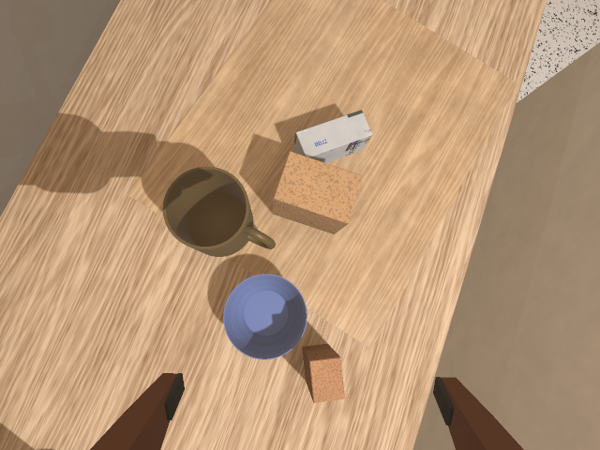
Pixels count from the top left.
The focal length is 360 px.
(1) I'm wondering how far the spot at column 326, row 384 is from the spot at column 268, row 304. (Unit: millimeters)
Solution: 130
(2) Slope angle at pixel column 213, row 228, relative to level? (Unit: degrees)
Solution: 0
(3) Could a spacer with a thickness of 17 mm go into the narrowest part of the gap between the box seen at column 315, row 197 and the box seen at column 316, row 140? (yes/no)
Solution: no
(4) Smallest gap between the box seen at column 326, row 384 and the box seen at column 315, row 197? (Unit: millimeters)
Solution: 143
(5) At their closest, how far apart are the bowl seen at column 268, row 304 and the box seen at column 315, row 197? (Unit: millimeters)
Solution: 78
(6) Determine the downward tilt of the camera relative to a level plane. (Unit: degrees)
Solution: 80
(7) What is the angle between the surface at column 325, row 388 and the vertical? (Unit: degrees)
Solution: 90
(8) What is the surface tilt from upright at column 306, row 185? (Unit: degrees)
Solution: 90
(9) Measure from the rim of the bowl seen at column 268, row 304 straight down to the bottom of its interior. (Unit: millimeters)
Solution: 46
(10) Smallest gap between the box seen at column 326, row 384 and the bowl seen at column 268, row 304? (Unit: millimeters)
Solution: 15
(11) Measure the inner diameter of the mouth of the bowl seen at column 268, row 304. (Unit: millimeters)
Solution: 95
